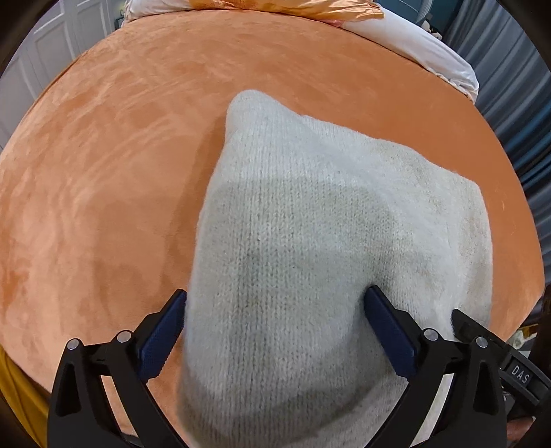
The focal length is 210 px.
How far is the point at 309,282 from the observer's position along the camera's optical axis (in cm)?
10.0

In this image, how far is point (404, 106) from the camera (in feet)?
0.910

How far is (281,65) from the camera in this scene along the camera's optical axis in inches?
9.95

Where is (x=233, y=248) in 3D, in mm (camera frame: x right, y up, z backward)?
(-20, -8, -98)

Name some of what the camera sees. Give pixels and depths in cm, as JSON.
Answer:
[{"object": "grey knitted garment", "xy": [310, 248], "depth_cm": 10.5}, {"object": "orange bed", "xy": [103, 172], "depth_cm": 14.7}]

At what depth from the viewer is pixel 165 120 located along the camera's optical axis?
17.9 cm

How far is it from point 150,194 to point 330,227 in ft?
0.453

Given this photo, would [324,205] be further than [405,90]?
No

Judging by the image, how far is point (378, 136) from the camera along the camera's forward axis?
22.0 cm

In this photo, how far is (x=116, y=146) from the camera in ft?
0.524

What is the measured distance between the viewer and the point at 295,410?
2.95 inches

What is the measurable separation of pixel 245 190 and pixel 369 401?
0.464 ft

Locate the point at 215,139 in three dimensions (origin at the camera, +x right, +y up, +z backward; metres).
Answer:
(-0.056, 0.085, -0.178)

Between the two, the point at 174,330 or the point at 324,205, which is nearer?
the point at 174,330

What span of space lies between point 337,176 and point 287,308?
3.32 inches

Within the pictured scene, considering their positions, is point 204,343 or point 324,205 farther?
point 324,205

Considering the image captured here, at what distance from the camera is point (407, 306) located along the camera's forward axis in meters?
0.108

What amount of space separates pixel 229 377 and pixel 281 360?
2.5 cm
